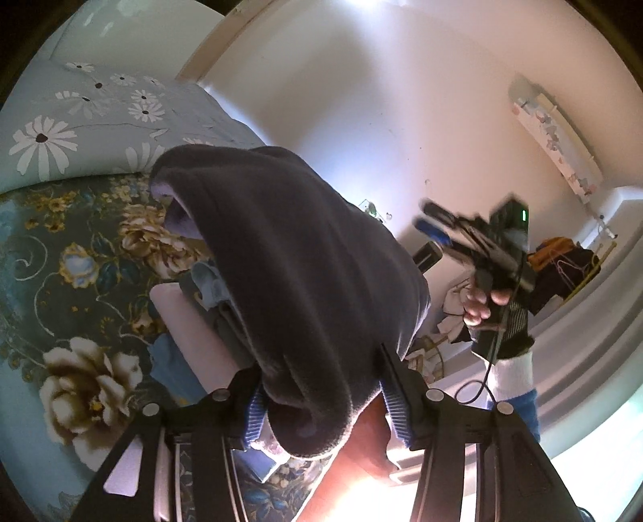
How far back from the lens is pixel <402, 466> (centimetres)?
Close to 85.8 cm.
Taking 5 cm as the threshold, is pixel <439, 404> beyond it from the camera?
yes
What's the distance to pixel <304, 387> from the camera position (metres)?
Pixel <304, 387> sits about 0.093 m away.
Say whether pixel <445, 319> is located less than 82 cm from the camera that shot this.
no
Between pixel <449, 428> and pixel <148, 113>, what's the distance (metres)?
About 0.842 m apart.
